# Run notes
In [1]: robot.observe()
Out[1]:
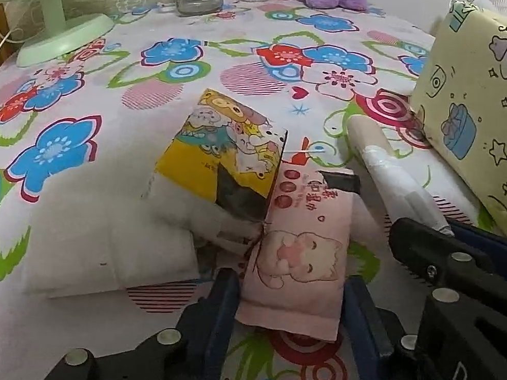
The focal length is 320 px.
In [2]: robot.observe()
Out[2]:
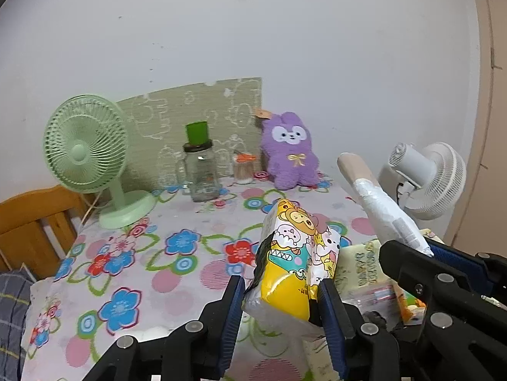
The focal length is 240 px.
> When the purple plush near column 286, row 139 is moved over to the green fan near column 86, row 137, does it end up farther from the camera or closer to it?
closer
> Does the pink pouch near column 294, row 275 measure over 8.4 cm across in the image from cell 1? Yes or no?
no
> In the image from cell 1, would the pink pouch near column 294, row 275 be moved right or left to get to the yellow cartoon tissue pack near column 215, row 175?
left
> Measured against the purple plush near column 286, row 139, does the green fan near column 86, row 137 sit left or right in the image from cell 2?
left
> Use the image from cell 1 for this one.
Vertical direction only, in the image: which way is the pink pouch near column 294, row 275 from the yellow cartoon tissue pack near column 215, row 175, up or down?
down
